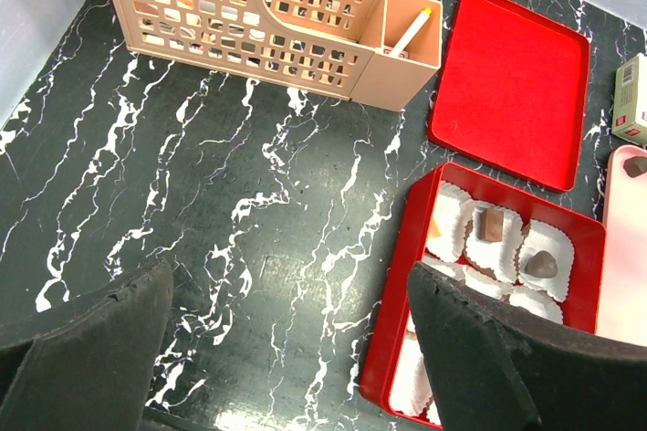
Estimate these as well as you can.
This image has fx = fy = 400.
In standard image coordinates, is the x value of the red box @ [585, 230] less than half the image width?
No
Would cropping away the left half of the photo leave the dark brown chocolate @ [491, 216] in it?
Yes
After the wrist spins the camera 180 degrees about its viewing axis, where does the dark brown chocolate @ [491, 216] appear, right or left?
Left
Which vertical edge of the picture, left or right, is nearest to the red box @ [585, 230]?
Right
